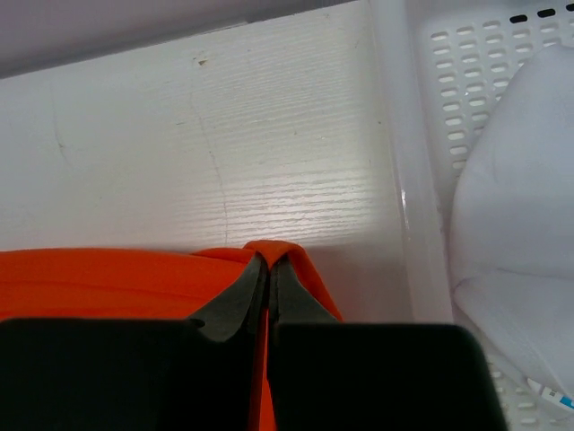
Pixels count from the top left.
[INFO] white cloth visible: Yes.
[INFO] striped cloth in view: No.
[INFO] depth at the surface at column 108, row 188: 0.270 m.
